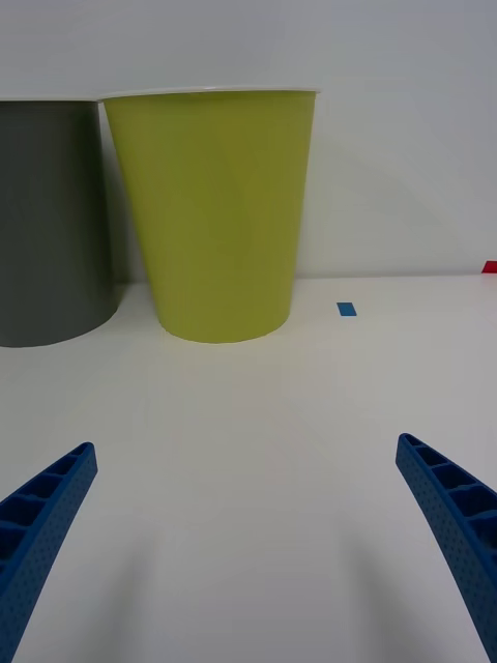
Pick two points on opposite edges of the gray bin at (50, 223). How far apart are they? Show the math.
Physical size: about 23.0 cm
Edges: (64, 102), (64, 340)
Apparent size = 340 - 102 = 238 px
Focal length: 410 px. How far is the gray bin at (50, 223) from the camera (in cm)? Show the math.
Distance = focal length * physical size / apparent size = 410 * 23.0 / 238 = 39.6 cm
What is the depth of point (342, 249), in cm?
57.0
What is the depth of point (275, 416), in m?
0.32
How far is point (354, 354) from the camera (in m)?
0.40
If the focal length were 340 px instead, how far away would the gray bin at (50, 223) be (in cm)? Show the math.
Distance = focal length * physical size / apparent size = 340 * 23.0 / 238 = 32.9 cm
